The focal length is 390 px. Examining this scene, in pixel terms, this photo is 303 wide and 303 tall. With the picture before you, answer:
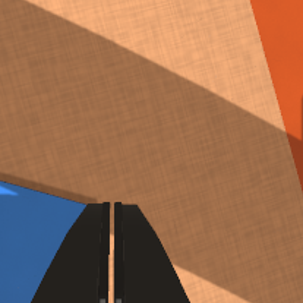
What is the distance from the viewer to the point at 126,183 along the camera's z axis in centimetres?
20.7

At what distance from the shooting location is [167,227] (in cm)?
21.5

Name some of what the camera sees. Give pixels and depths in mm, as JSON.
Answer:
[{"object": "tile", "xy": [5, 246], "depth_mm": 193}]

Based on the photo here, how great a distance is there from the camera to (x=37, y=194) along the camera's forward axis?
194 mm

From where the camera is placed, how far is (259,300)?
0.762 feet

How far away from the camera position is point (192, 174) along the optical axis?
21.5 centimetres

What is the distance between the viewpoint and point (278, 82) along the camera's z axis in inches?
8.74

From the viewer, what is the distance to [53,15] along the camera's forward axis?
188 mm
